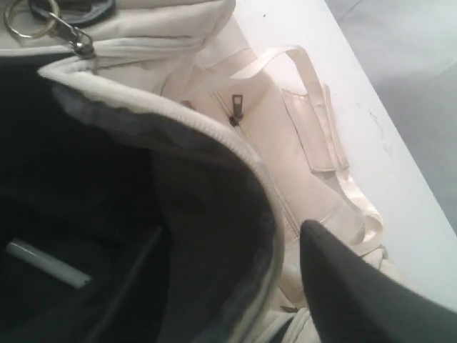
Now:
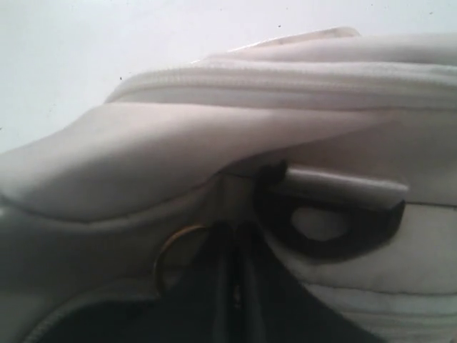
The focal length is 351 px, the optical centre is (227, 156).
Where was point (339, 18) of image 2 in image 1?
out of view
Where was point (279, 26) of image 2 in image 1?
out of view
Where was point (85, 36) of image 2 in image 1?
out of view
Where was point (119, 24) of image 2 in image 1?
out of view
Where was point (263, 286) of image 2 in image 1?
on the gripper
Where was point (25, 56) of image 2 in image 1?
out of view
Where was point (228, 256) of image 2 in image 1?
on the gripper
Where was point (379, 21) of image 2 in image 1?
out of view
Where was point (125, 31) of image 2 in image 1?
out of view
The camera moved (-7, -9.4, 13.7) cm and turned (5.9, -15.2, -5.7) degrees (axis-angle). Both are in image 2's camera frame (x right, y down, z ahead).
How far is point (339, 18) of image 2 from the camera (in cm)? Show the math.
Same point in image 1: out of view, so can't triangulate
Depth by eye ≈ 33.5 cm
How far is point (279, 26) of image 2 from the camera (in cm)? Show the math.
Same point in image 1: out of view, so can't triangulate
Depth by eye ≈ 32.3 cm
